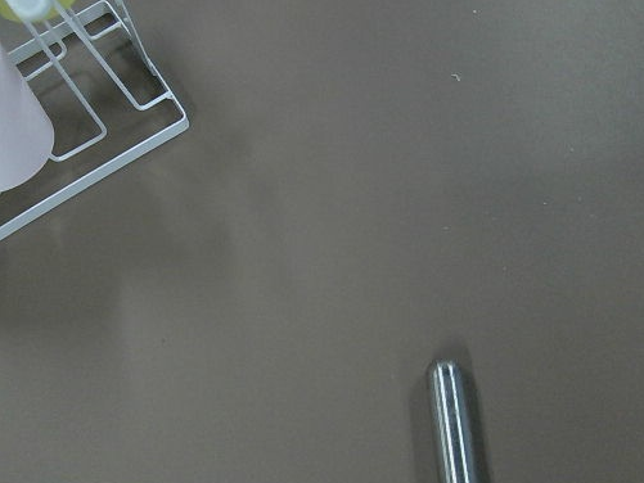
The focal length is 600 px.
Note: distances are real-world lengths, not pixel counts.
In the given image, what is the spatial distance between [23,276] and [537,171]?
0.38 metres

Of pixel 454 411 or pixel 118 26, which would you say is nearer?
pixel 454 411

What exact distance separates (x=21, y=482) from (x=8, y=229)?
6.81 inches

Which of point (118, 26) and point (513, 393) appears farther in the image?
point (118, 26)

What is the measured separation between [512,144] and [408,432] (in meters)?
0.22

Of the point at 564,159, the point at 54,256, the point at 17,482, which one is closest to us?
the point at 17,482

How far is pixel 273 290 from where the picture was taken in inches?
16.30

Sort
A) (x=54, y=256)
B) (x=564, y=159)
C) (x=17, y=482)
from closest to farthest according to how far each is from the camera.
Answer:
(x=17, y=482), (x=54, y=256), (x=564, y=159)

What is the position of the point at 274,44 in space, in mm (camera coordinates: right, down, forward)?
(-38, -156, 475)

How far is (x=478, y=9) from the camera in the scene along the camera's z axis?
48.8 centimetres

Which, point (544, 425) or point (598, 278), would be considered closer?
point (544, 425)

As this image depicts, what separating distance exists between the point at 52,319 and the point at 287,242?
0.565ft

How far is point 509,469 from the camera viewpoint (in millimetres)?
383

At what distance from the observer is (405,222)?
16.99 inches

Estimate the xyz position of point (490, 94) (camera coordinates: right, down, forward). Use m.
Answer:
(0.128, -0.112, 0.465)

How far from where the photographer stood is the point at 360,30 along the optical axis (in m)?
0.48

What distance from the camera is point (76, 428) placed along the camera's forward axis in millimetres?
383

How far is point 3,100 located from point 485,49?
1.143ft

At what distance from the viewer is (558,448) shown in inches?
15.24

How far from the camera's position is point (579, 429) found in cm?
39.1

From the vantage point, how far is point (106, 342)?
400 millimetres

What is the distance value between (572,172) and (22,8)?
37.2cm

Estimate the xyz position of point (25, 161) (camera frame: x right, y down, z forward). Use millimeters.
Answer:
(-174, -47, 342)
